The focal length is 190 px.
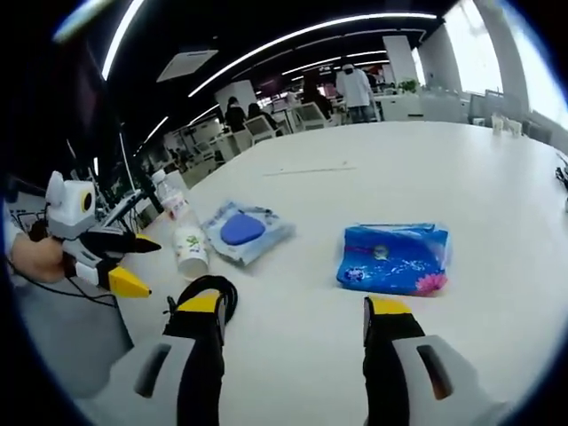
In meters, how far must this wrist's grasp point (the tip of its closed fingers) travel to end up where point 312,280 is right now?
0.097

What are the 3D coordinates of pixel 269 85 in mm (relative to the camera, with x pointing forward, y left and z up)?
(2999, 448, 2549)

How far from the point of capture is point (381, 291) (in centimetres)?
17.7

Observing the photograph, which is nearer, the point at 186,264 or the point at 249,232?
the point at 186,264

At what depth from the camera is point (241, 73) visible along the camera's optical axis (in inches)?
168.40

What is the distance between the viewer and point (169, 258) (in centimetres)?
36.1

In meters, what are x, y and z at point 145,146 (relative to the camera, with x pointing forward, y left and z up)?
(3.997, 4.326, 2.044)

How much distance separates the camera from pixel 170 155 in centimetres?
458.3

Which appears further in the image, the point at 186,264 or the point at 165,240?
the point at 165,240

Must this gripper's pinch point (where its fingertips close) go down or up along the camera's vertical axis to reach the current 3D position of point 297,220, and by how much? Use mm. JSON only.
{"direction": "up", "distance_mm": 47}

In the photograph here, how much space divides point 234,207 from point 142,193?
503 mm

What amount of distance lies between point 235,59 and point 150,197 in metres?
4.542

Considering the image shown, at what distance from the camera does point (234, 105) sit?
3.158 m

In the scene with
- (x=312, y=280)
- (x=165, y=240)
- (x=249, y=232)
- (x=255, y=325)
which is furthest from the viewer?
(x=165, y=240)

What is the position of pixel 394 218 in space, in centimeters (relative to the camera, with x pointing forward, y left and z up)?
(25.9, -15.8, -0.4)

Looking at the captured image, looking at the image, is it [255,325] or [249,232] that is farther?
[249,232]

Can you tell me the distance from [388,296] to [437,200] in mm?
208

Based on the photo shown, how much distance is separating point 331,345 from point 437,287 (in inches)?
4.86

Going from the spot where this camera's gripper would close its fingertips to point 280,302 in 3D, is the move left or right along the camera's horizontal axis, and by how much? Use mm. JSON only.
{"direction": "left", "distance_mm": 26}

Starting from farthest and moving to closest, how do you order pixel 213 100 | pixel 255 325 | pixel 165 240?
1. pixel 213 100
2. pixel 165 240
3. pixel 255 325

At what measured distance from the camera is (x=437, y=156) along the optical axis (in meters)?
0.374

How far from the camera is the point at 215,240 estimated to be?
1.128 feet

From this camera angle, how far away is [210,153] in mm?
4643

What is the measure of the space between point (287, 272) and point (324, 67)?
11.723 ft

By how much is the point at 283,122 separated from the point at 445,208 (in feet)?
12.130

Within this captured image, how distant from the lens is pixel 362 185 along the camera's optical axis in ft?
1.190

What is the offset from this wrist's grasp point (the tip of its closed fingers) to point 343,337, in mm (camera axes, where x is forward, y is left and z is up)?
(23, -39, -64)
